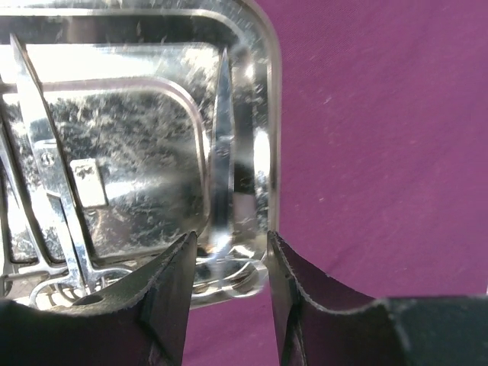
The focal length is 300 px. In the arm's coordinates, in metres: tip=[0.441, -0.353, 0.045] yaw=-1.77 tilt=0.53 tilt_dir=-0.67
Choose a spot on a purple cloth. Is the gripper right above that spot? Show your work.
Purple cloth: pixel (385, 122)
Where the gripper would land: (223, 214)
Gap right in the picture ≈ 0.098 m
Gap up in the picture ≈ 0.048 m
Picture right, in the arm's axes = (cos(yaw), sin(yaw)) = (cos(-1.77), sin(-1.77)) = (-0.198, -0.980)
Picture up, in the arm's axes = (-sin(yaw), cos(yaw)) = (0.980, -0.198)
Move = gap right · picture right + gap up · picture up = 0.098 · (-0.198, -0.980) + 0.048 · (0.980, -0.198) = (0.028, -0.106) m
Target = tip + move = (0.441, -0.353) + (0.028, -0.106) = (0.469, -0.459) m
Length of the move = √(0.028² + (-0.106)²) = 0.110 m
Lined up (within 0.02 m)? 0.110 ≥ 0.02, so no
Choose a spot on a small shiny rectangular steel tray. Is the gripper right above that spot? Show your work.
Small shiny rectangular steel tray: pixel (139, 107)
Where the gripper would land: (223, 214)
Gap right in the picture ≈ -0.039 m
Gap up in the picture ≈ 0.060 m
Picture right, in the arm's axes = (cos(yaw), sin(yaw)) = (cos(-1.77), sin(-1.77)) = (-0.198, -0.980)
Picture up, in the arm's axes = (-sin(yaw), cos(yaw)) = (0.980, -0.198)
Move = gap right · picture right + gap up · picture up = -0.039 · (-0.198, -0.980) + 0.060 · (0.980, -0.198) = (0.067, 0.026) m
Target = tip + move = (0.441, -0.353) + (0.067, 0.026) = (0.508, -0.327) m
Length of the move = √(0.067² + 0.026²) = 0.072 m
Lined up (within 0.02 m)? 0.072 ≥ 0.02, so no
